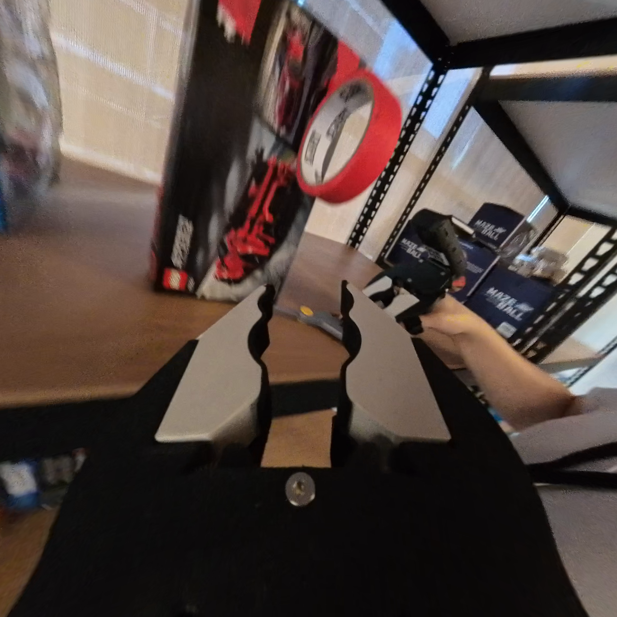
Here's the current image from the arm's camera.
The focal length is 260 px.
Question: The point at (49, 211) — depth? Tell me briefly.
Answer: The scene depth at the point at (49, 211) is 31.3 cm.

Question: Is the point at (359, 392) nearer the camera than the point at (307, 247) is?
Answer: Yes

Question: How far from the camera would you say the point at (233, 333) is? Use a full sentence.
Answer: The range from the camera to the point at (233, 333) is 9.6 cm.

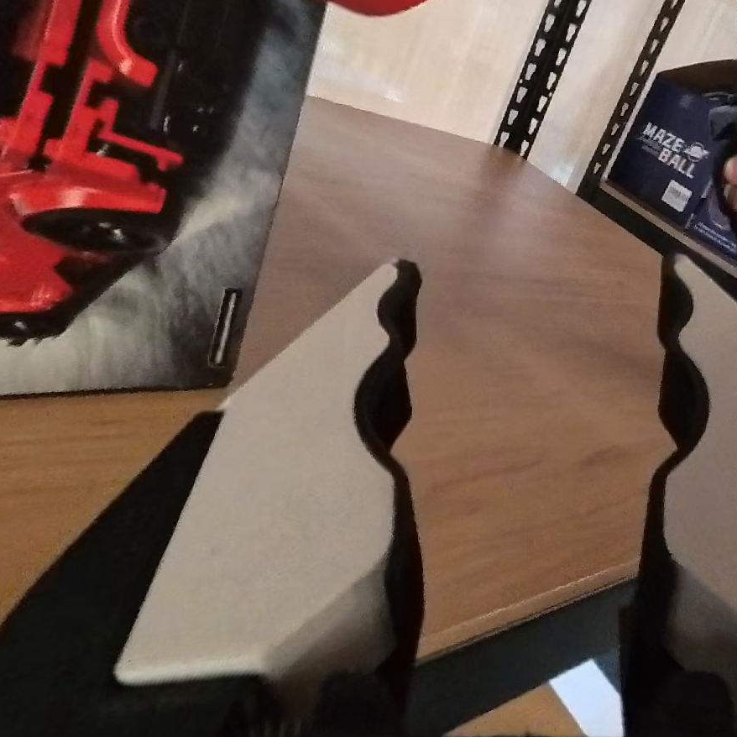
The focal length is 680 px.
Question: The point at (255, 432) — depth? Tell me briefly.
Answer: The scene depth at the point at (255, 432) is 9.6 cm.

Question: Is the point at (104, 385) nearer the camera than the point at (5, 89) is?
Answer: No

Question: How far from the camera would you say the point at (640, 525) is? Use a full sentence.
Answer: The range from the camera to the point at (640, 525) is 26.6 cm.

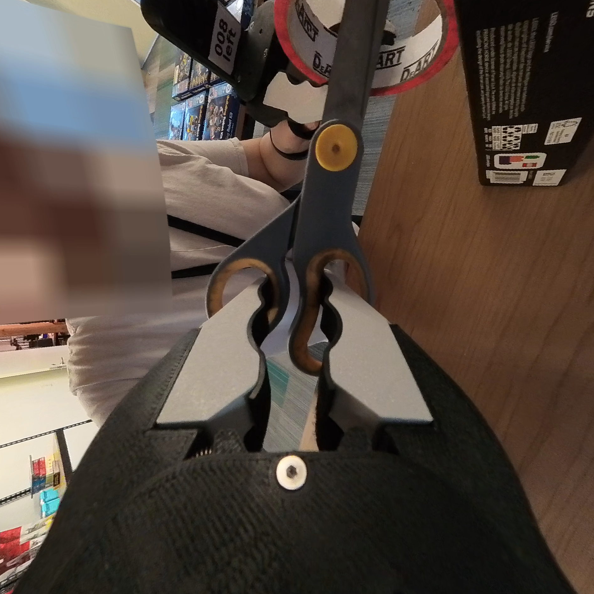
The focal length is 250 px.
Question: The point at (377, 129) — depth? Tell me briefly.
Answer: The scene depth at the point at (377, 129) is 153.9 cm.

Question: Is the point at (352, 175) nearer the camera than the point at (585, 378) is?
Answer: Yes

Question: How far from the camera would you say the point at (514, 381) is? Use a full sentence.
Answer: The range from the camera to the point at (514, 381) is 24.1 cm.

